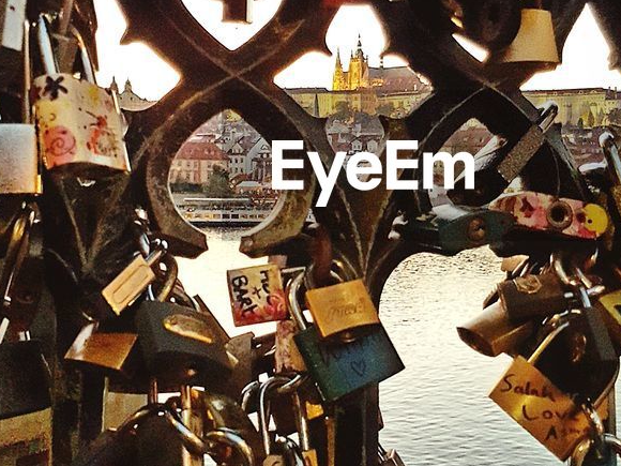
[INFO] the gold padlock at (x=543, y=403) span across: 45 millimeters
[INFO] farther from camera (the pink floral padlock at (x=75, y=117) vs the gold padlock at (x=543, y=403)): The gold padlock
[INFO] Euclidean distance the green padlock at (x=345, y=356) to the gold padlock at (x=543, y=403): 88 millimeters
